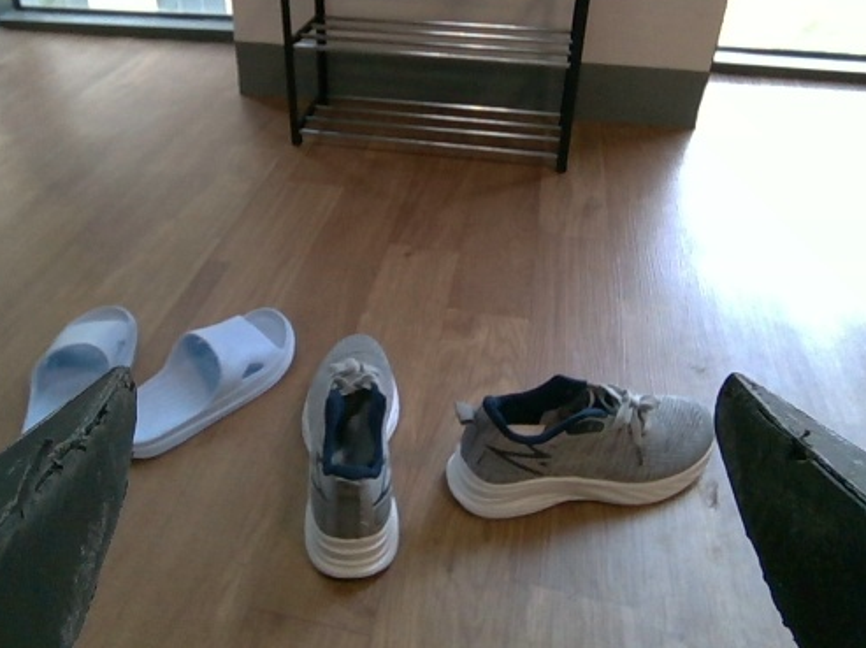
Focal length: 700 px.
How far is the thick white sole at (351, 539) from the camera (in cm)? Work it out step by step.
Actual span ≈ 7.9 cm
Endpoints: (306, 541), (397, 538)
Span in pixels = √((397 - 306)² + (541 - 538)²) = 91 px
Depth = focal length · actual span / span in pixels = 700 · 7.9 / 91 = 60.8 cm
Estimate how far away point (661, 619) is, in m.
0.57
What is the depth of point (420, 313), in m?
0.88
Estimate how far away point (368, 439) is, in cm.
59.6
